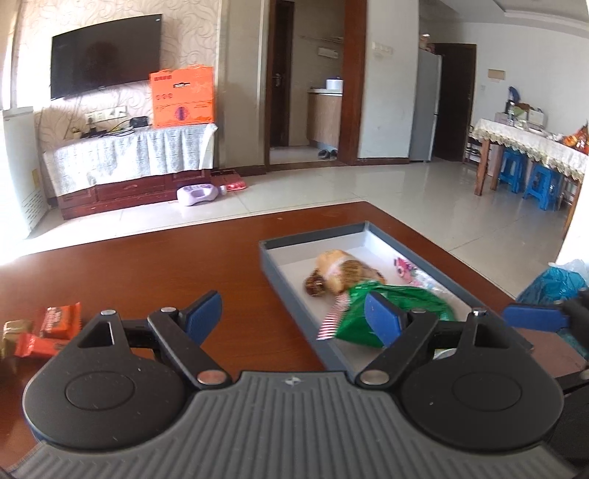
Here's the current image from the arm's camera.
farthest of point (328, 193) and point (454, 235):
Point (328, 193).
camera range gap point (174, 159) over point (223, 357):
1.40 m.
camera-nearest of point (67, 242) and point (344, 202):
Point (67, 242).
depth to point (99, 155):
1.40 m.
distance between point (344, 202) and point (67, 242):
1.83 m.
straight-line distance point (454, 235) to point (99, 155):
2.31 m.
